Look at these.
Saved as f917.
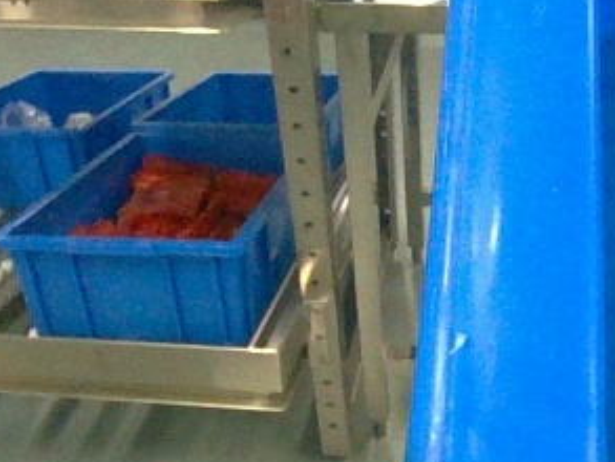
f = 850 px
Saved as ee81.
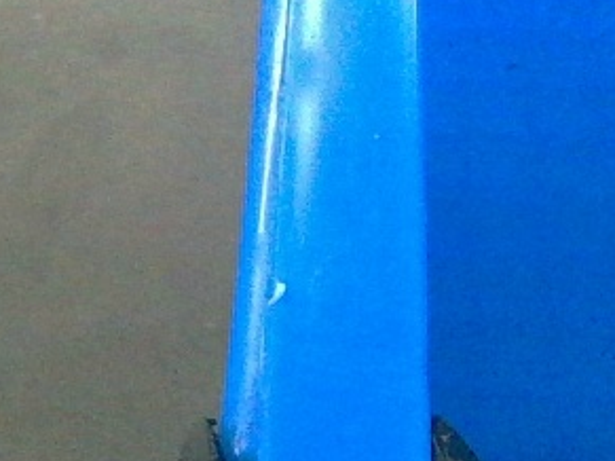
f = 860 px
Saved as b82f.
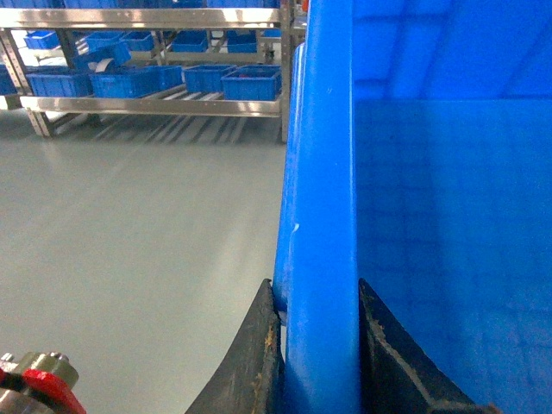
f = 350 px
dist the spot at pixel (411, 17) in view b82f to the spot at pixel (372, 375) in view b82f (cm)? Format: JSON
{"estimate_cm": 22.3}

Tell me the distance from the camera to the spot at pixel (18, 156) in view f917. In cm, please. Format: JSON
{"estimate_cm": 172.7}

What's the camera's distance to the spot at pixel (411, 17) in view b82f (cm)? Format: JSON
{"estimate_cm": 21.8}

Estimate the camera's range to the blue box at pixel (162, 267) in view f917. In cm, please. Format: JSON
{"estimate_cm": 118.1}

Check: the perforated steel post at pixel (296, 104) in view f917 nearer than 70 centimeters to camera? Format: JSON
{"estimate": false}

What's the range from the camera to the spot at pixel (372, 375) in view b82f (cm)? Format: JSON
{"estimate_cm": 7.5}

